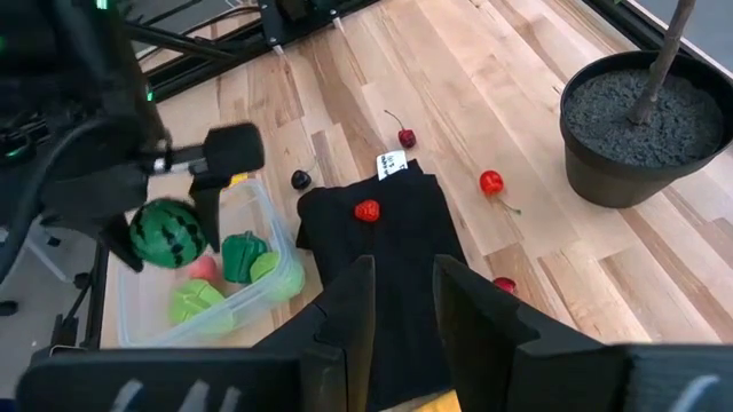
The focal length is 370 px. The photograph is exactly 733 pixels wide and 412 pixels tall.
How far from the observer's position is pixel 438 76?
1.645 ft

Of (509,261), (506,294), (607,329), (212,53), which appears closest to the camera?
(506,294)

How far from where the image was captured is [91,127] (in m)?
0.212

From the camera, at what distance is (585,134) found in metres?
0.309

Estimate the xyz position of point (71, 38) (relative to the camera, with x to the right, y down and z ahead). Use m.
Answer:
(-0.153, -0.086, 0.186)

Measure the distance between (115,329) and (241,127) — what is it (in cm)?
33.5

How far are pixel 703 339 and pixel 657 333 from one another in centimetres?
3.0

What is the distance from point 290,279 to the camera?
0.377m

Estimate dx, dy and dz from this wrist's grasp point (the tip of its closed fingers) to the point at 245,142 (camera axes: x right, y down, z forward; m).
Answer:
(-0.105, -0.066, 0.163)

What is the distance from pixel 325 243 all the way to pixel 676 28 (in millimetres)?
325

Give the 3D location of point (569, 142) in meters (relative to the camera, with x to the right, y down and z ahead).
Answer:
(0.164, -0.055, 0.309)

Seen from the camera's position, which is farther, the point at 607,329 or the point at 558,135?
the point at 558,135

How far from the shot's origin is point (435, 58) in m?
0.518

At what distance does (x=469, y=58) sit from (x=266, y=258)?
370mm

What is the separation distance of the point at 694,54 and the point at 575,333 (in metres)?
0.500

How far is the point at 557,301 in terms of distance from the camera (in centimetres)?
33.1

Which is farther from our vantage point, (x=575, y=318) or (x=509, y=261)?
(x=509, y=261)

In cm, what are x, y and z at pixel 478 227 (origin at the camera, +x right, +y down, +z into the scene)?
(10.8, 2.0, 38.4)

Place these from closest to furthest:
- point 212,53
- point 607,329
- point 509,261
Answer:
point 607,329 → point 509,261 → point 212,53

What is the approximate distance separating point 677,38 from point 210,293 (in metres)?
0.431

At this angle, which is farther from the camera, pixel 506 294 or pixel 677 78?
pixel 677 78

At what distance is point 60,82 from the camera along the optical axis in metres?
0.198

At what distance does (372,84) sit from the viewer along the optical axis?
1.729ft

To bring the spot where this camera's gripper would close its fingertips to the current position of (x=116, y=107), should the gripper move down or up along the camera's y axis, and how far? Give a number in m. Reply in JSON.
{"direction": "up", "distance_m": 0.077}

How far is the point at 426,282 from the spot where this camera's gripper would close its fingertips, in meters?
0.259

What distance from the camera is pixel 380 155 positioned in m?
0.459

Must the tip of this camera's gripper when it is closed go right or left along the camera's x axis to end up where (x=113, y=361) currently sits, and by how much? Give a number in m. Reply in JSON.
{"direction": "left", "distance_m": 0.035}
